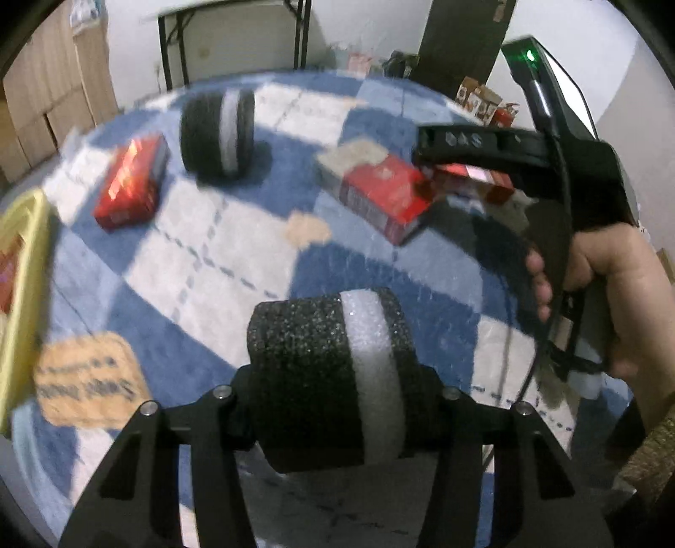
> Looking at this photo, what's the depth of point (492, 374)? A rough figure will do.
The depth is 13 centimetres.
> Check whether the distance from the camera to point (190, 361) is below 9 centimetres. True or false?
false
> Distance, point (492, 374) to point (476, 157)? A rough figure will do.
Around 13 centimetres.
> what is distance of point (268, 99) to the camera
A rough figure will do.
Point (268, 99) sits about 24 centimetres away.
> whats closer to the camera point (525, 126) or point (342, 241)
Point (342, 241) is in front.
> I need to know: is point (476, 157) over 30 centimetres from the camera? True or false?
false
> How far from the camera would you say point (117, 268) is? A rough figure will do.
Point (117, 268) sits about 14 centimetres away.
